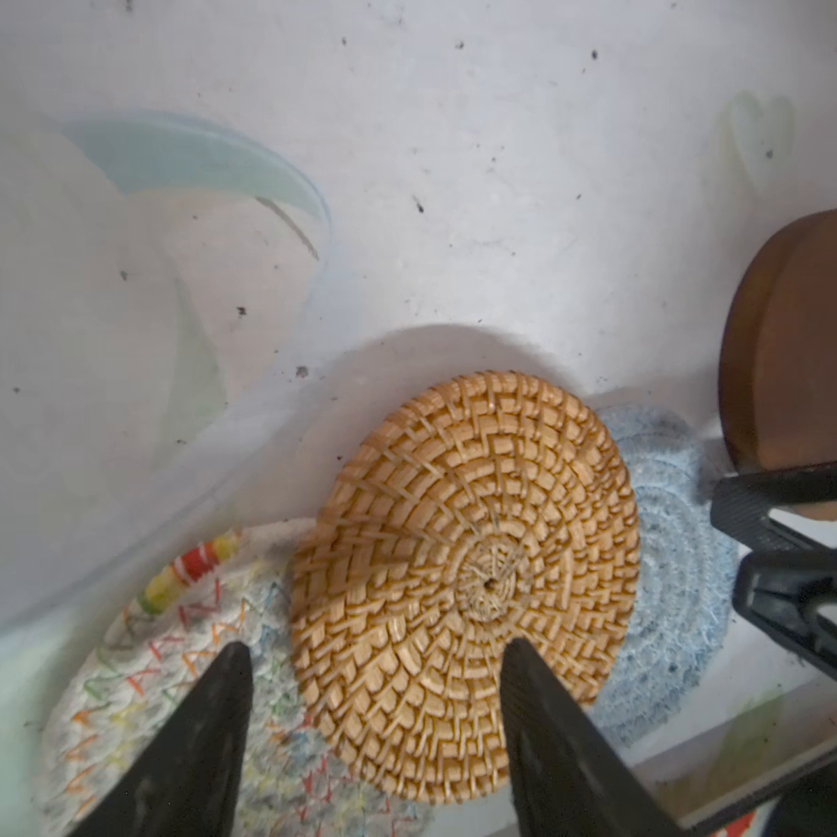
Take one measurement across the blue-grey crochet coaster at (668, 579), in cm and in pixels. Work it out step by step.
Real span ~ 10.6 cm
Opposite edges: (659, 725), (676, 415)
Apparent span = sqrt((676 - 659)**2 + (725 - 415)**2) = 310 px
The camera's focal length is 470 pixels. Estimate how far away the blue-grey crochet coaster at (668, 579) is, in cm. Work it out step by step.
Distance = focal length * real span / apparent span = 470 * 10.6 / 310 = 16.1 cm
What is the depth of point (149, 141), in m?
0.100
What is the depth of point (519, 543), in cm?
13.1
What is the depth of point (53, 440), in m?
0.099
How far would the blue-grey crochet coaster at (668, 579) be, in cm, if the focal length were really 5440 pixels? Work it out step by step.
Distance = focal length * real span / apparent span = 5440 * 10.6 / 310 = 186.0 cm
